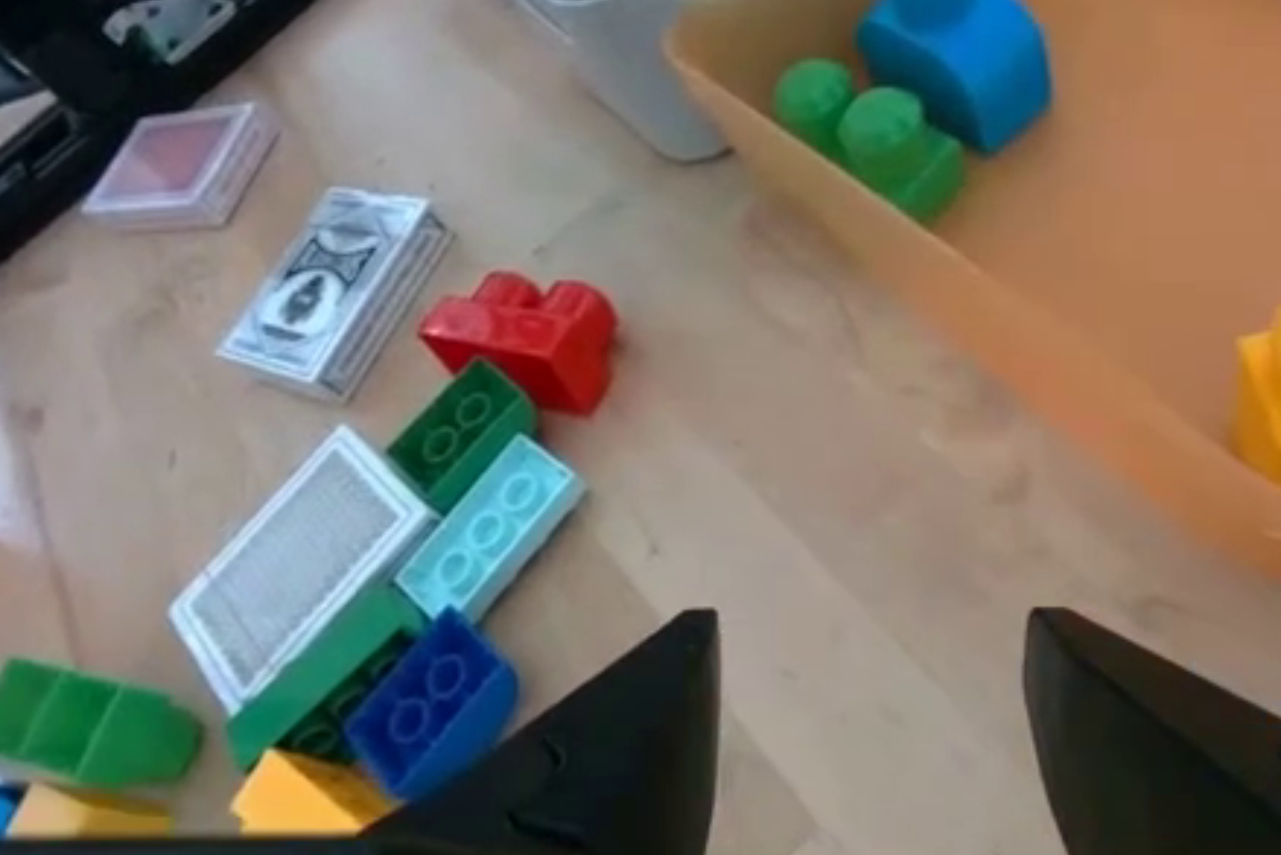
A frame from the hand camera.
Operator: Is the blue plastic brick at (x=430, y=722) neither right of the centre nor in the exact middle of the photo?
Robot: Yes.
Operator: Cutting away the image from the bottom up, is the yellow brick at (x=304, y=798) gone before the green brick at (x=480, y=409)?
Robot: Yes.
